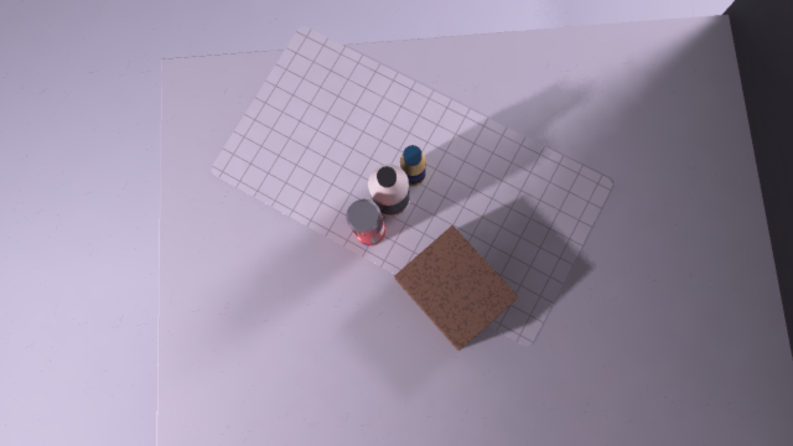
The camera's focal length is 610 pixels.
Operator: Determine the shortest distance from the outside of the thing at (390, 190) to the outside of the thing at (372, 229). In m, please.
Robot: 0.009
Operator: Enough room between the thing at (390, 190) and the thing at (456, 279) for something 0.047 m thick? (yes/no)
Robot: yes
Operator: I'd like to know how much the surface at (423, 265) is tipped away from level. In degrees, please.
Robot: 0
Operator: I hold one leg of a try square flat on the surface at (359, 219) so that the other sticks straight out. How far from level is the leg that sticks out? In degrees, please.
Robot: 90
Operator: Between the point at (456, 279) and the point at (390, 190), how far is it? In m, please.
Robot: 0.178
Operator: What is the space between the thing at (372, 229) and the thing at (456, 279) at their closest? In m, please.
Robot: 0.065
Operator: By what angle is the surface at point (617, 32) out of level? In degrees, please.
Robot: 0
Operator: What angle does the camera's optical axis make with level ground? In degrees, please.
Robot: 79
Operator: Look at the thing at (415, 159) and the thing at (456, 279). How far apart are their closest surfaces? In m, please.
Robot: 0.098
